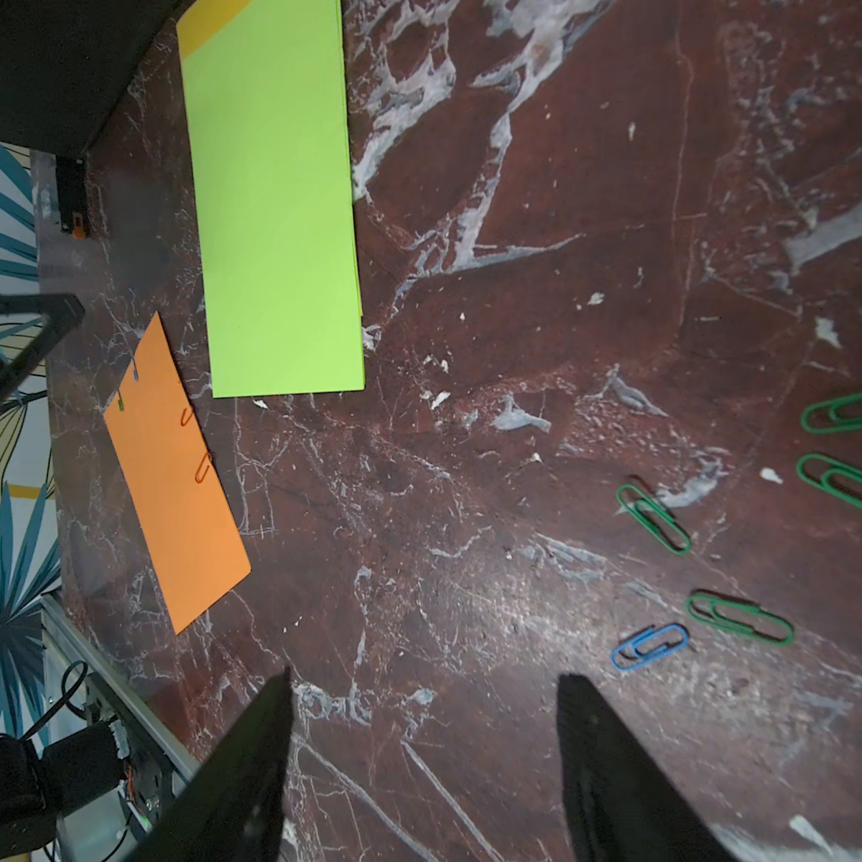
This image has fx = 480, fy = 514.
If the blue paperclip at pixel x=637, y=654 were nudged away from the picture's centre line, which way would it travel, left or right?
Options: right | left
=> right
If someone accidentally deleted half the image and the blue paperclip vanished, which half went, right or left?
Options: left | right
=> right
